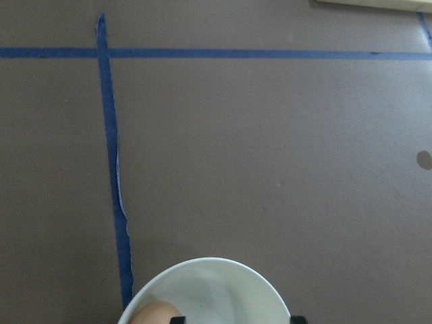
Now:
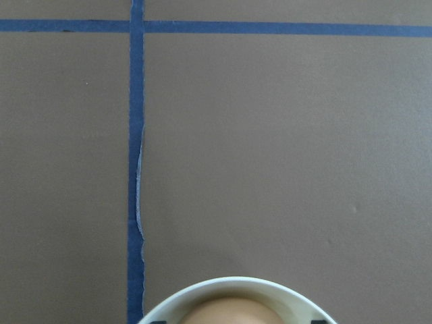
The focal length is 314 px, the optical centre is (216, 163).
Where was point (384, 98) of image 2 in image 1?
[294, 104]
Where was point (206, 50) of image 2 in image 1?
[162, 71]
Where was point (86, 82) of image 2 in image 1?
[66, 99]
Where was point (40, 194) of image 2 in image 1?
[36, 192]
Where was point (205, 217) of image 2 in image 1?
[173, 199]
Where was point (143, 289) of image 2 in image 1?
[130, 257]
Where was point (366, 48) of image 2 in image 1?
[279, 67]
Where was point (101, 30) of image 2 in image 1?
[73, 56]
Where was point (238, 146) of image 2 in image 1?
[193, 144]
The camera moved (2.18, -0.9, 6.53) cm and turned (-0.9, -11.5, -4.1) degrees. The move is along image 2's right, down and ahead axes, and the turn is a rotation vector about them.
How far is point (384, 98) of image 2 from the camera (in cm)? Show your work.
Match in image 1: (294, 104)
Lens distortion: small
Without the rotation = (294, 104) rotated by (0.9, 11.5, 4.1) degrees = (370, 103)
Parallax in x = 370 - 384 = -14 px
Pixels from centre = 370 - 216 = 154 px
Depth = (focal length * move right - pixels from centre * move ahead) / parallax = (314 * 2.18 - 154 * 6.53) / (-14) = (684.52 - 1005.62) / (-14) = -321.1 / (-14) = 22.9 cm
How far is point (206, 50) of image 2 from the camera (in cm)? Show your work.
Match in image 1: (162, 71)
Lens distortion: small
Without the rotation = (162, 71) rotated by (0.9, 11.5, 4.1) degrees = (232, 65)
Parallax in x = 232 - 206 = 26 px
Pixels from centre = 232 - 216 = 16 px
Depth = (focal length * move right - pixels from centre * move ahead) / parallax = (314 * 2.18 - 16 * 6.53) / 26 = (684.52 - 104.48) / 26 = 580.04 / 26 = 22.3 cm
